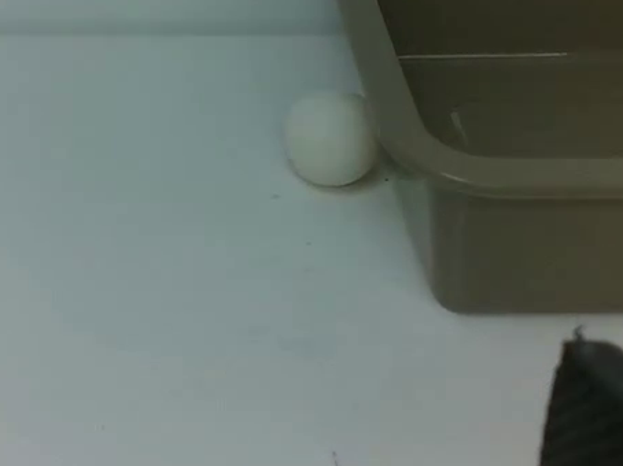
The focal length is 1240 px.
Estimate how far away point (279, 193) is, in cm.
51.1
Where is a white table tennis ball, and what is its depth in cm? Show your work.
Location: (331, 147)
Edge pixels: (314, 93), (342, 183)
Span in pixels = √((342 − 314)² + (183 − 93)²) = 94 px
True span ≈ 3.9 cm
Depth = focal length × true span ÷ span in pixels = 1240 × 3.9 ÷ 94 = 51.4 cm
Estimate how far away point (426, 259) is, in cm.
45.3
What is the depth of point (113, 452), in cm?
40.1
